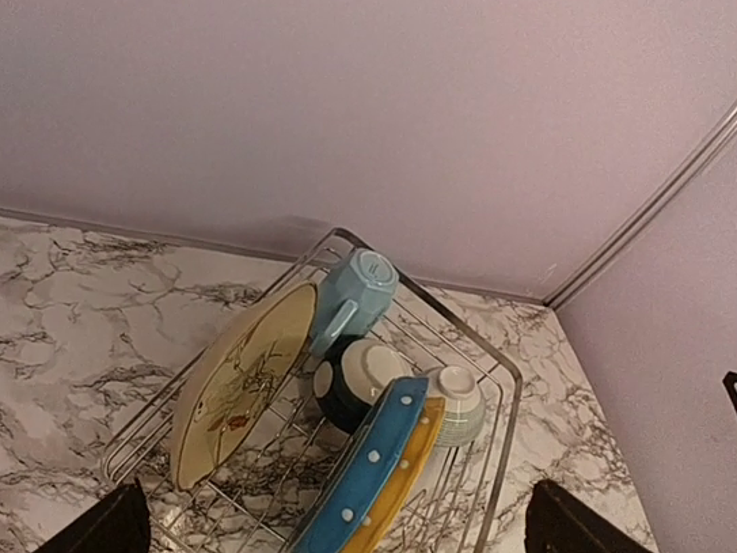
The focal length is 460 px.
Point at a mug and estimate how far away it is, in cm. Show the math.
Location: (357, 291)
Opposite edges: (311, 338), (388, 261)
Span in the image = √((388 - 311)² + (338 - 261)²) = 109 px
Real span ≈ 12.3 cm
Depth = focal length · real span / span in the image = 460 · 12.3 / 109 = 51.9 cm
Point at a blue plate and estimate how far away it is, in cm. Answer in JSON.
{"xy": [360, 477], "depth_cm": 27.8}
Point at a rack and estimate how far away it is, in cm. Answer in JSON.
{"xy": [234, 525], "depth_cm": 37.9}
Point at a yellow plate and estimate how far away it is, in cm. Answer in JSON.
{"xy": [367, 538], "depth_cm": 26.6}
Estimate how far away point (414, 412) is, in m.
0.303
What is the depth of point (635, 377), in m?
0.768
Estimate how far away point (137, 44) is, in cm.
38.6
